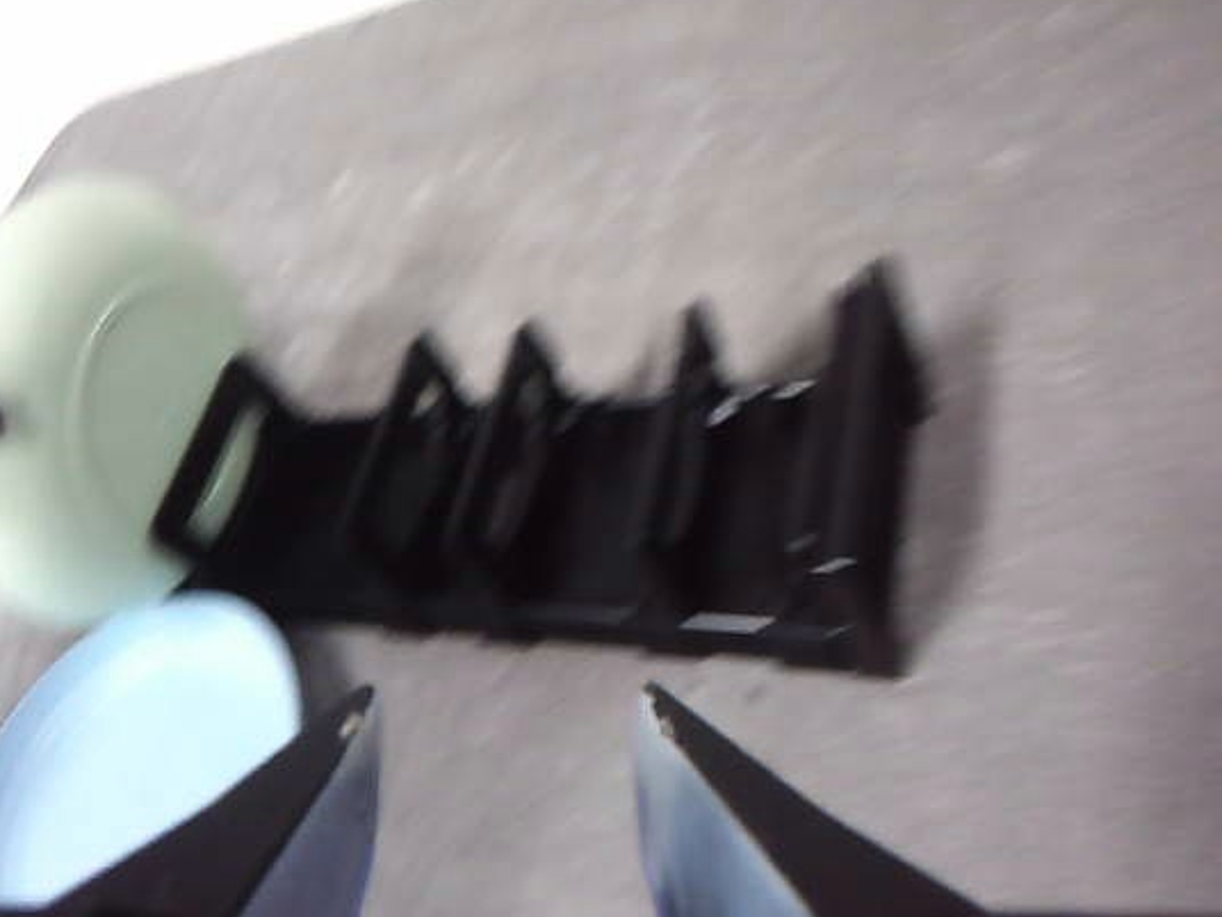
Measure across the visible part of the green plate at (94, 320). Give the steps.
Real size ≈ 18.6 cm
Edges: (20, 613), (133, 182)
Size in the image = √((133 − 20)² + (613 − 182)²) = 446 px
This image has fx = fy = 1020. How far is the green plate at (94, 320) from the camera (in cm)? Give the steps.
Distance from the camera = focal length × real size / size in the image = 1020 × 18.6 / 446 = 42.5 cm
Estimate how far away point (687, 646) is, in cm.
37.8
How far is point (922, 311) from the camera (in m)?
0.417
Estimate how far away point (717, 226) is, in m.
0.497
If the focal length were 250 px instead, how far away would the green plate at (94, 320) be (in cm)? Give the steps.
Distance from the camera = focal length × real size / size in the image = 250 × 18.6 / 446 = 10.4 cm
